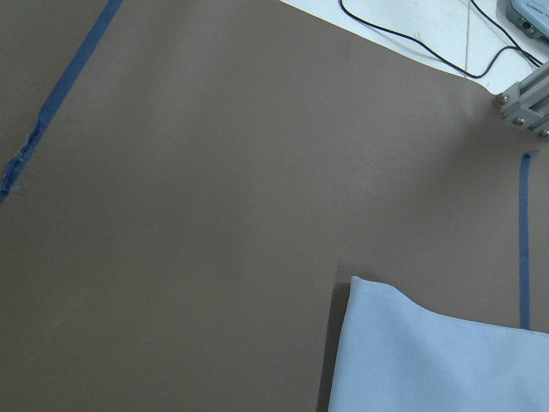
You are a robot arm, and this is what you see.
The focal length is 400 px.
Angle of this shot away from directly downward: 26°
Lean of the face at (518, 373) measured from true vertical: 89°
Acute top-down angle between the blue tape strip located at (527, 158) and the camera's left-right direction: 73°
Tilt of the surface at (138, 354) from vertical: 90°
